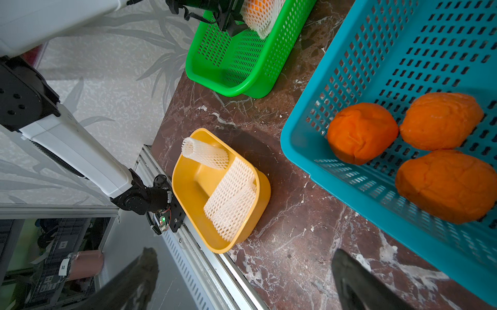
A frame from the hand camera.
With col = 1 - int(2 * x / width), which index would the teal basket at (408,48) get, column 1 or column 0? -> Column 0.
If a marble started at the bright orange at (363,130) and rolled straight toward the left edge of the photo, would it cross the photo's centre line? -> Yes.
To separate the bright orange at (363,130) from the gripper, is it good advice to move the bright orange at (363,130) toward the camera image's right? -> Yes.
